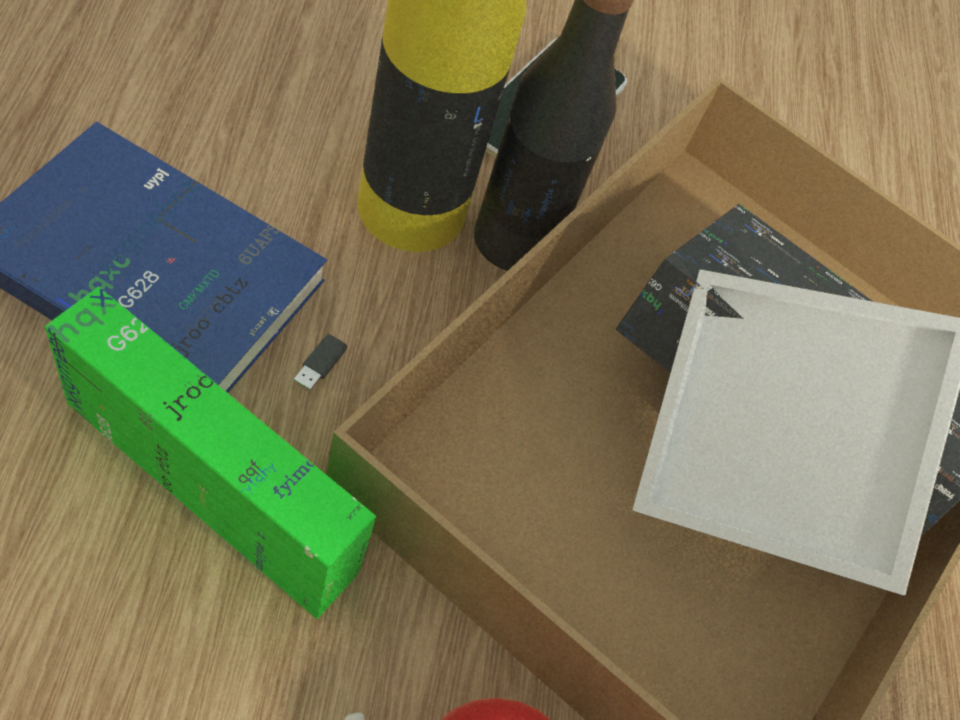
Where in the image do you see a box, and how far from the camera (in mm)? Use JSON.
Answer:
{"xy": [210, 451], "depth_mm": 516}

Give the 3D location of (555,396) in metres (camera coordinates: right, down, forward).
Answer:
(0.048, 0.023, 0.669)

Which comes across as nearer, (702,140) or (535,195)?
(535,195)

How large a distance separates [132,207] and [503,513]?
0.299 metres

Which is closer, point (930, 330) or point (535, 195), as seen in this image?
point (930, 330)

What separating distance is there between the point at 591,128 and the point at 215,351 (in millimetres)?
255

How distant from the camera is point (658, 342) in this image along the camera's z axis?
613 millimetres

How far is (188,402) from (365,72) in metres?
0.356

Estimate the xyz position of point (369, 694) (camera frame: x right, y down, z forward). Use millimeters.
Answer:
(-59, 178, 555)

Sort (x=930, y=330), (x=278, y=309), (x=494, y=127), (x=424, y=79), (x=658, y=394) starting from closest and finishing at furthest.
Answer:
(x=930, y=330) → (x=424, y=79) → (x=278, y=309) → (x=658, y=394) → (x=494, y=127)

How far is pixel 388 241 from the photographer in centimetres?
70.5

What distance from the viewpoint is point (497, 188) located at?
0.667 m

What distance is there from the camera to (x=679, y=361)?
587mm

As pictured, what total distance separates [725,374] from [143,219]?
36.6 centimetres

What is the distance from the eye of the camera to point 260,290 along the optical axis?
64.2cm

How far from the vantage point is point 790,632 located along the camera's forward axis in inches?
24.32

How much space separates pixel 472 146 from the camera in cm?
63.2

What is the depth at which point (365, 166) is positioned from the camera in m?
0.677
